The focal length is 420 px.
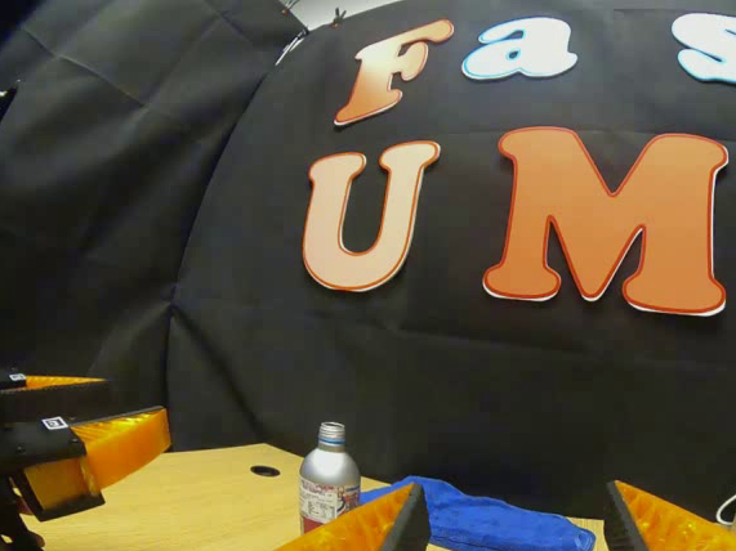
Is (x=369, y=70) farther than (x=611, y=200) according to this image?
Yes

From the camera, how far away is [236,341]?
90.5cm

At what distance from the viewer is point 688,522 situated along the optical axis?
0.074 metres

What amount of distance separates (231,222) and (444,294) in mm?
617

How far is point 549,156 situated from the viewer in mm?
589

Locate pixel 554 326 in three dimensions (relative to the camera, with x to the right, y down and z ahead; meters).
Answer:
(0.268, 0.083, 0.548)

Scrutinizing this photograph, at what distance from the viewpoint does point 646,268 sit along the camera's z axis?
0.480 meters

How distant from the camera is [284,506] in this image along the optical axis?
527 mm

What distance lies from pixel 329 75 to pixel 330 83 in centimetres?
4.4

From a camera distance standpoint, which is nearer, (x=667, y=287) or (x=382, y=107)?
(x=667, y=287)

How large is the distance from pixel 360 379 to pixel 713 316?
59.0 centimetres

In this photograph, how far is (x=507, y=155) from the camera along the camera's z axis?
2.069ft

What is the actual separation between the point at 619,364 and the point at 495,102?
1.856ft

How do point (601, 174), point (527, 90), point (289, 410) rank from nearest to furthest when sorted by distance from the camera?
1. point (601, 174)
2. point (527, 90)
3. point (289, 410)

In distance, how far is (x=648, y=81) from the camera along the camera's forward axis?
520 mm

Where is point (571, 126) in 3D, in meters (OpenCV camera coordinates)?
(0.314, -0.291, 0.586)

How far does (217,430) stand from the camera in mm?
884

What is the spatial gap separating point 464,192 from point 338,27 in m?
0.882

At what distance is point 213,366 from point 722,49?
1.307 metres

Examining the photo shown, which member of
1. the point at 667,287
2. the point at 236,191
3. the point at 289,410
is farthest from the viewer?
the point at 236,191

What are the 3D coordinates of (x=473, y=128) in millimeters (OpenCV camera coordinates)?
(172, -306, 691)

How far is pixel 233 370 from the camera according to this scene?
2.960 feet

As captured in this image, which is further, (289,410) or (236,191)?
(236,191)
